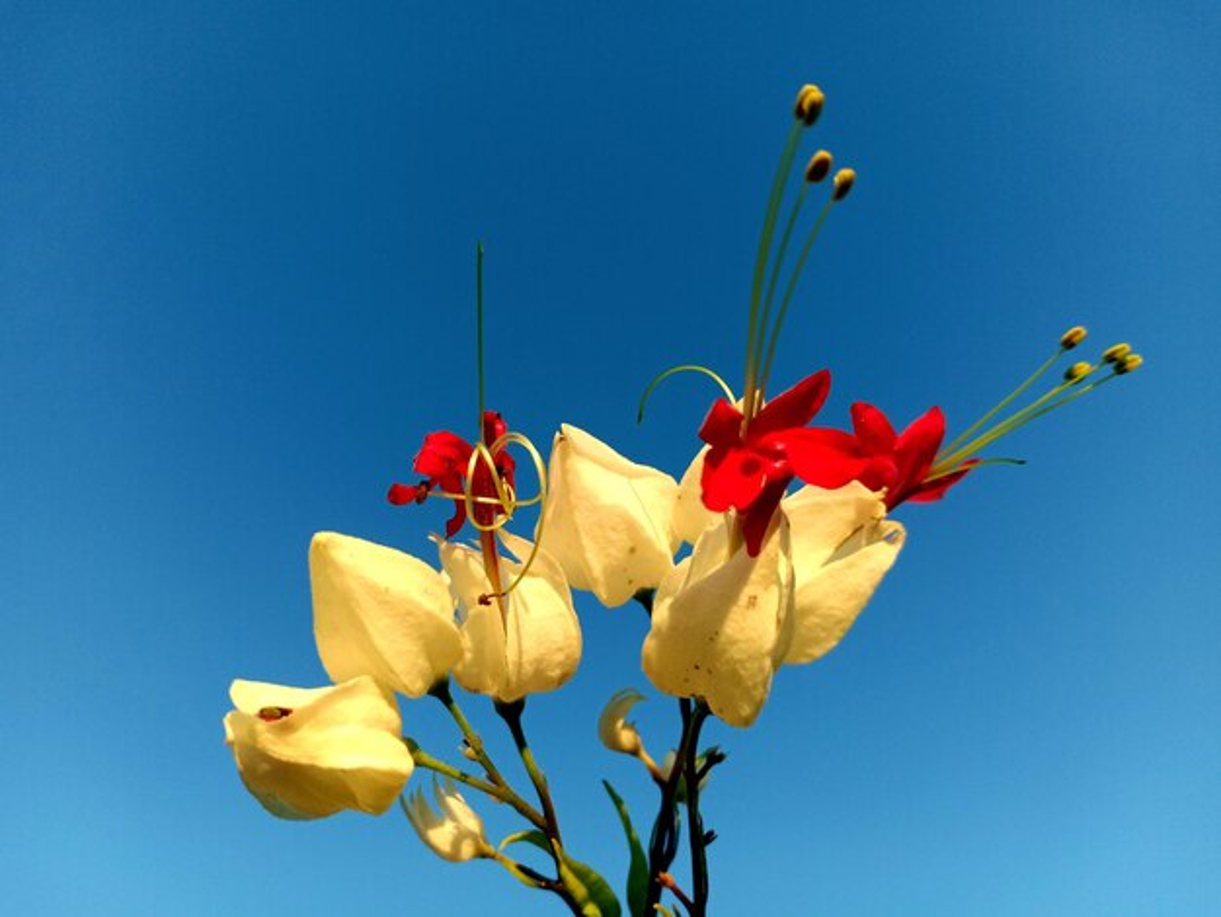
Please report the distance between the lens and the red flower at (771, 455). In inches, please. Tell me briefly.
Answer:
Around 5.7 inches.
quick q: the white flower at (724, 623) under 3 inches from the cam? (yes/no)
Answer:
No.
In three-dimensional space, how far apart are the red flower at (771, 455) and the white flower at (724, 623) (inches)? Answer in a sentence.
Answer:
The distance is about 0.7 inches.
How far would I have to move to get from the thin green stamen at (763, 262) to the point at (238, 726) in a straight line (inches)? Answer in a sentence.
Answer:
It's about 2.8 inches.
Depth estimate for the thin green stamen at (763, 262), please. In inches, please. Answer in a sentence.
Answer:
Its depth is about 5.8 inches.
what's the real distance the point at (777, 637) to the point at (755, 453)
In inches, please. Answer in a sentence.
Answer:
It comes to 0.8 inches.
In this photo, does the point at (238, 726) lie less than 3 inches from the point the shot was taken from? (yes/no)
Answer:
No.
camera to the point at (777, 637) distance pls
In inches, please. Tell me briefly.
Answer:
Depth: 5.6 inches.
